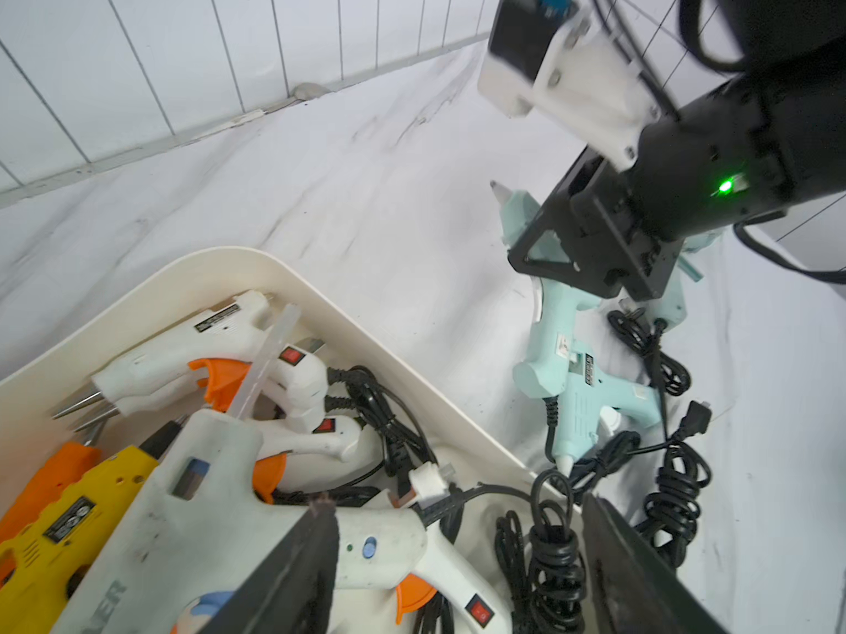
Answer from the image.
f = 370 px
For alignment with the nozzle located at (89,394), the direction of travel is left.
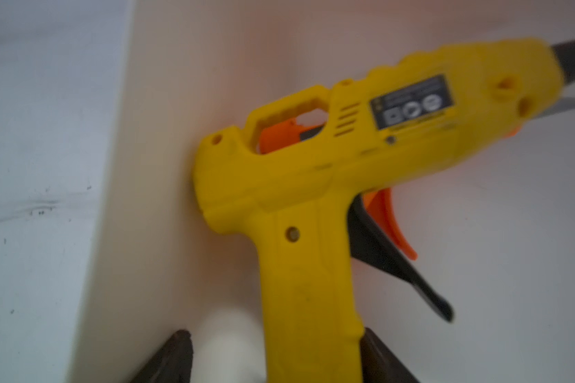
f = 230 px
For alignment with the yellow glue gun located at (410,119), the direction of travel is right.
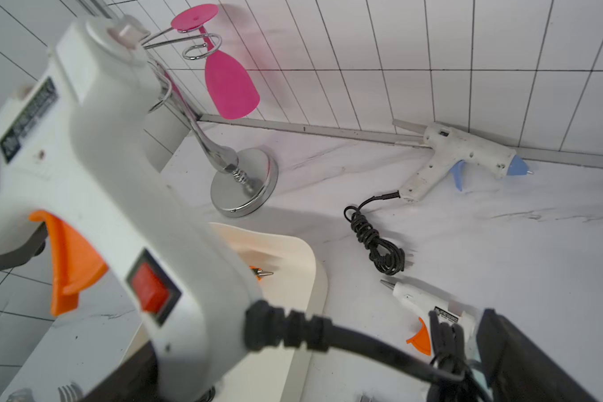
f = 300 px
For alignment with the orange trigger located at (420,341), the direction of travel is right.
